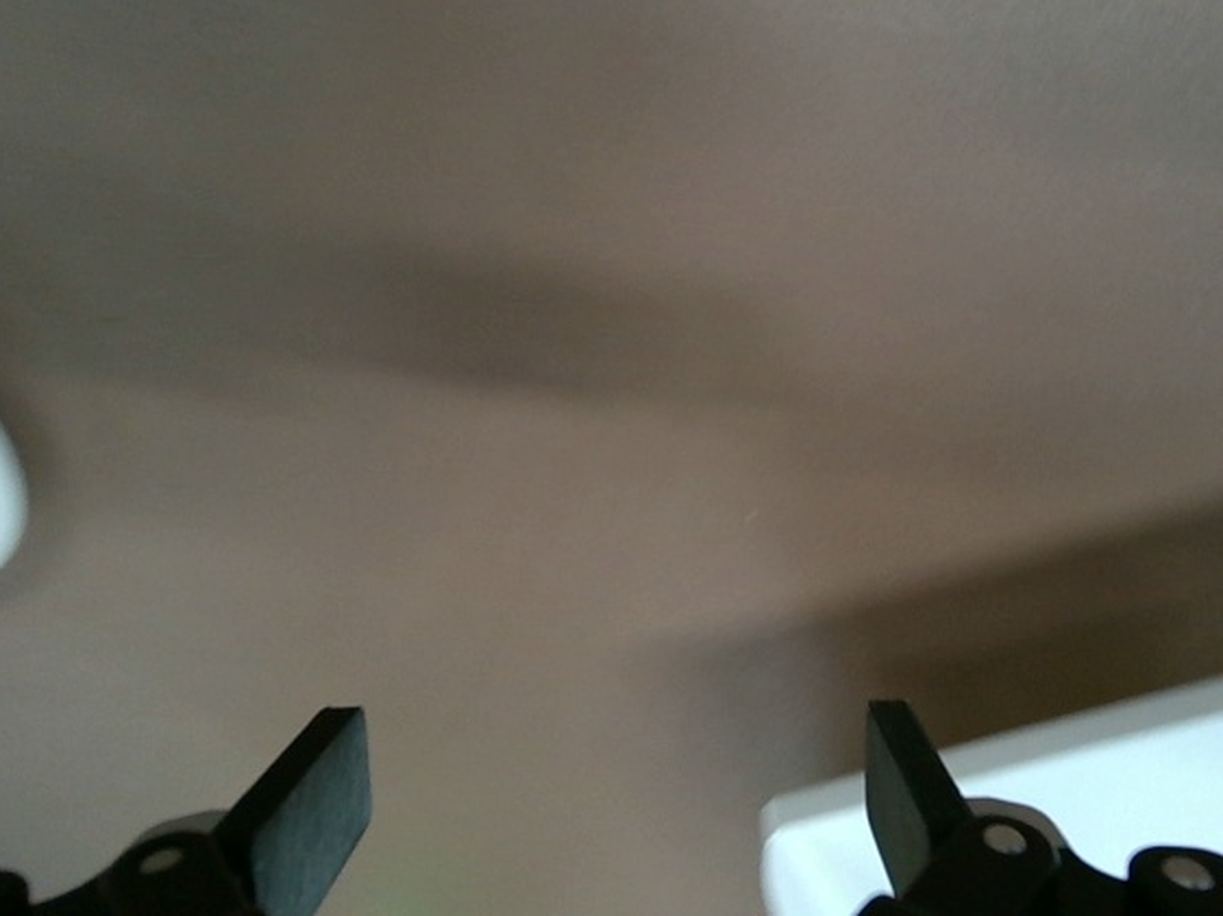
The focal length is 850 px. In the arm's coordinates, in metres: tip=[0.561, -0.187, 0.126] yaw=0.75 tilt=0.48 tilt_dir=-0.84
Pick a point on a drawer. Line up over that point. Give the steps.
Drawer: at (1106, 797)
Spot straight below the gripper: (643, 381)
Offset right in the picture ~ 0.147 m
Offset up in the picture ~ -0.114 m
Picture right, in the arm's axes = (cos(yaw), sin(yaw)) = (cos(0.75), sin(0.75)) = (0.732, 0.682)
Picture up, in the arm's axes = (-sin(yaw), cos(yaw)) = (-0.682, 0.732)
Move = offset right * picture right + offset up * picture up = 0.147 * (0.732, 0.682) + (-0.114) * (-0.682, 0.732) = (0.185, 0.017) m
Goal = tip + move = (0.561, -0.187) + (0.185, 0.017) = (0.746, -0.170) m
Distance to move = sqrt(0.185**2 + 0.017**2) = 0.186 m
Lined up to begin with (within 0.02 m)? 0.186 >= 0.02, so no
